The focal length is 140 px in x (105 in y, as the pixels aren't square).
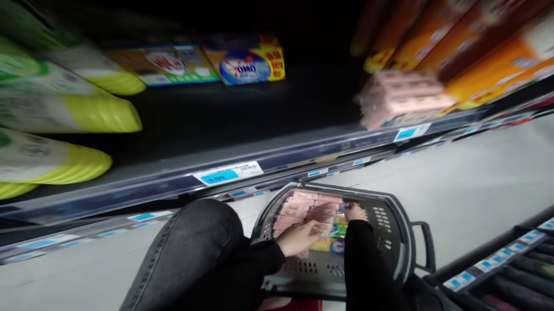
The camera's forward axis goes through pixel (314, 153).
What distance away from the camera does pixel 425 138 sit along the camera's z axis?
0.50 m

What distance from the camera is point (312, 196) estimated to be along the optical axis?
61.5cm

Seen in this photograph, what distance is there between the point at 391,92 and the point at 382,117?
0.04 m

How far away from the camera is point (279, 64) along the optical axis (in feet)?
0.78

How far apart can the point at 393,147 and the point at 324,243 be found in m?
0.62

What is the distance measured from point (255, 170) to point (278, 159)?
42mm

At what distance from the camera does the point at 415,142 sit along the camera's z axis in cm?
52.3

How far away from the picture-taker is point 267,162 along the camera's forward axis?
0.21 metres

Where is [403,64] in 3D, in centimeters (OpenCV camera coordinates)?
(16.6, -22.0, 25.8)

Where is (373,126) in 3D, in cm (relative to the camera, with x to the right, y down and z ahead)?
(9.6, -6.0, 22.7)

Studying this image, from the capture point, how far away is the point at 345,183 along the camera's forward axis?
100.6 cm

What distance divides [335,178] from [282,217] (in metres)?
0.50

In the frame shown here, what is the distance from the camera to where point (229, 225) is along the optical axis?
30.7cm

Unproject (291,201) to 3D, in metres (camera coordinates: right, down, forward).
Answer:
(-0.096, 0.267, 0.593)

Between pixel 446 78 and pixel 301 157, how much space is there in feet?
0.93

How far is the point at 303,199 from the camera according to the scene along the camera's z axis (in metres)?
0.60

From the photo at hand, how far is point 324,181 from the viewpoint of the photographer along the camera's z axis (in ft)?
3.10

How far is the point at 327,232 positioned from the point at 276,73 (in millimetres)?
691
